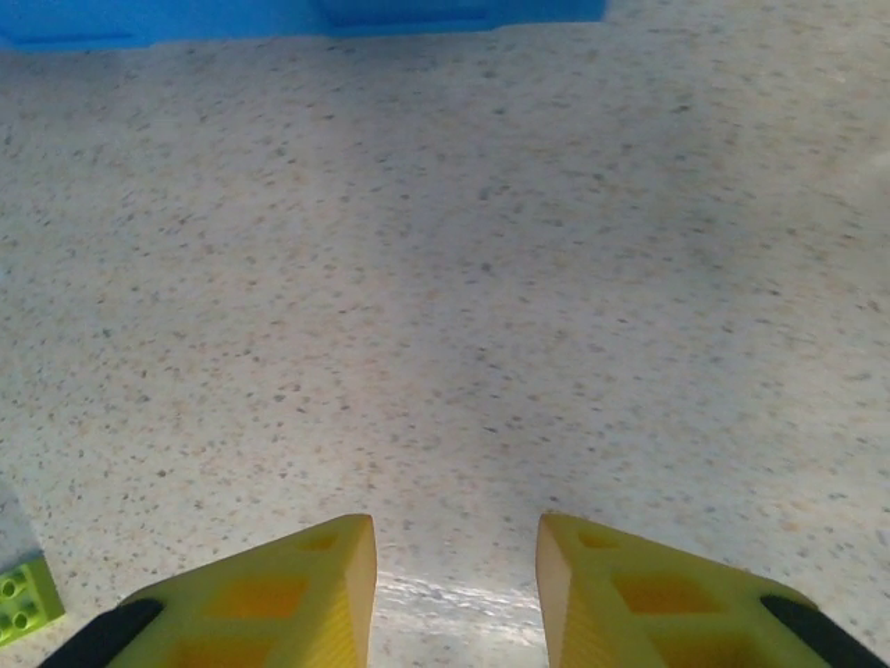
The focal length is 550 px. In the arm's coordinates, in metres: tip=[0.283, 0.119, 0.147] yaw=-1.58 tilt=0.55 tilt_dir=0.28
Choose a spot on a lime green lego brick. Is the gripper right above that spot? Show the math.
Lime green lego brick: at (29, 597)
Where the gripper would land: (509, 444)
Offset right in the image ~ -0.228 m
Offset up in the image ~ -0.075 m
Image right, in the arm's axes = (cos(yaw), sin(yaw)) = (cos(-1.58), sin(-1.58)) = (-0.009, -1.000)
Image up, in the arm's axes = (-sin(yaw), cos(yaw)) = (1.000, -0.009)
Move = offset right * image right + offset up * image up = -0.228 * (-0.009, -1.000) + (-0.075) * (1.000, -0.009) = (-0.073, 0.229) m
Goal = tip + move = (0.283, 0.119) + (-0.073, 0.229) = (0.210, 0.348) m
Distance to move = sqrt((-0.073)**2 + 0.229**2) = 0.240 m
Lined up (within 0.02 m)? 0.240 >= 0.02, so no
